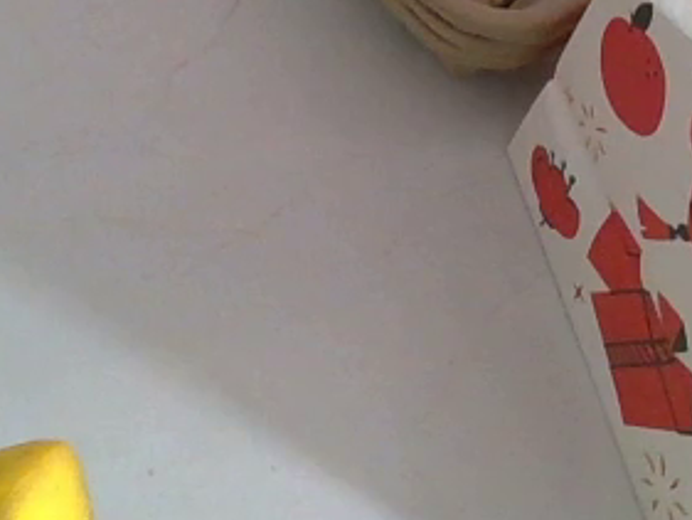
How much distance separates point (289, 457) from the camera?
33.1cm

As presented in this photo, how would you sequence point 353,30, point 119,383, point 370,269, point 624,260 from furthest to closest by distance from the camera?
point 353,30
point 370,269
point 119,383
point 624,260

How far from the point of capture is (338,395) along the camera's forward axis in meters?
0.34

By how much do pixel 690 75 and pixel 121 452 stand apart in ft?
0.69

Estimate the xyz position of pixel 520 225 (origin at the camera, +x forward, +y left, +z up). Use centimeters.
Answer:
(37.2, -6.8, 1.4)

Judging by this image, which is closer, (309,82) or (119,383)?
(119,383)

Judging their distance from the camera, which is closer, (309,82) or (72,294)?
(72,294)

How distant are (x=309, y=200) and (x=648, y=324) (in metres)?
0.13

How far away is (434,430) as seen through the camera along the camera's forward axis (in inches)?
13.41

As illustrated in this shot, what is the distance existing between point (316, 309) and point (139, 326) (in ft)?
0.20

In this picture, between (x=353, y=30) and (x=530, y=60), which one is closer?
(x=530, y=60)

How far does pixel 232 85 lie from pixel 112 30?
52mm

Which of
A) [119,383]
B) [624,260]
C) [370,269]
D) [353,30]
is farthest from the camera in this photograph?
[353,30]

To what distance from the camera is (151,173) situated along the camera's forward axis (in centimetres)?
35.8

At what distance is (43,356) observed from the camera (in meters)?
0.33

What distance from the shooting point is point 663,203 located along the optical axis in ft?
0.89

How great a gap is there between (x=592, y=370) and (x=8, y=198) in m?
0.22

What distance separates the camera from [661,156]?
0.27 m

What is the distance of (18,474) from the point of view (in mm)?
88

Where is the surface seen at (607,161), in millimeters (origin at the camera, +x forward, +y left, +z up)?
(300, -82, 31)

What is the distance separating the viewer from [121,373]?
0.33 metres

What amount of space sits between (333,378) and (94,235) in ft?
0.32

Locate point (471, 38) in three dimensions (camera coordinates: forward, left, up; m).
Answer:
(0.333, -0.044, 0.078)
